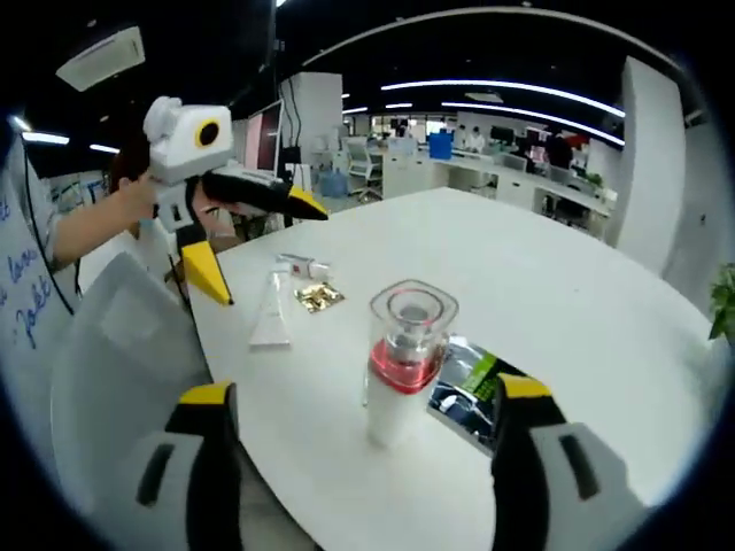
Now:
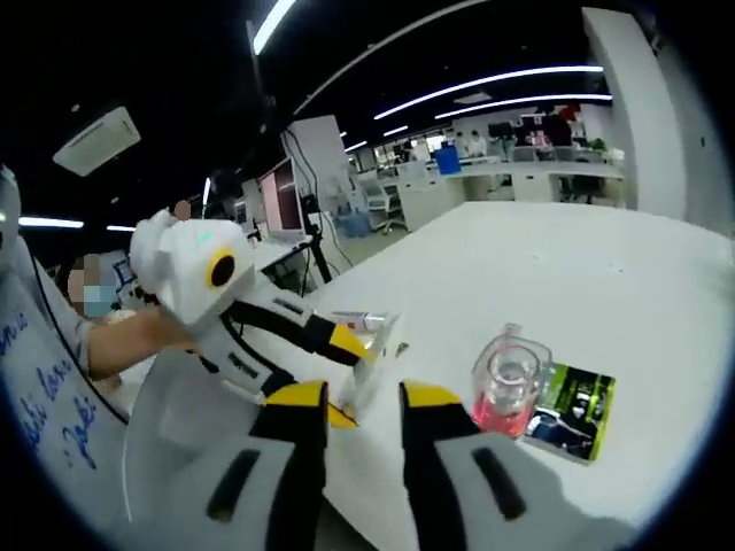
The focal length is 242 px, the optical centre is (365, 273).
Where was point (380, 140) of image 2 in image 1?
[381, 111]
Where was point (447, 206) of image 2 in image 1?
[426, 187]
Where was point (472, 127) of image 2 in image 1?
[475, 124]
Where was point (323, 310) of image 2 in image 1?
[274, 250]
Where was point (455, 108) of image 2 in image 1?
[464, 101]
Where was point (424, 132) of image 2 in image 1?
[426, 115]
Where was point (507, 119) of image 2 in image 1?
[512, 127]
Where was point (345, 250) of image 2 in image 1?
hidden
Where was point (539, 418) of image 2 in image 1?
[455, 398]
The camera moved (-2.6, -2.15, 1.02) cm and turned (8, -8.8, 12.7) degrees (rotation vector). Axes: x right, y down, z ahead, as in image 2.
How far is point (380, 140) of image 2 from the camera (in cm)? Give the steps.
Match in image 1: (381, 111)
Lens distortion: too large to triangulate
Depth by eye ~ 514.0 cm
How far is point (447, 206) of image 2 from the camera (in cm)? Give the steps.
Match in image 1: (426, 187)
Lens distortion: small
Corrected for the turn = (426, 187) rotated by (-8, 8.8, -12.7) degrees = (446, 205)
Disparity in x = 446 - 447 = -1 px, too small to triangulate
Depth by eye ~ 261.2 cm
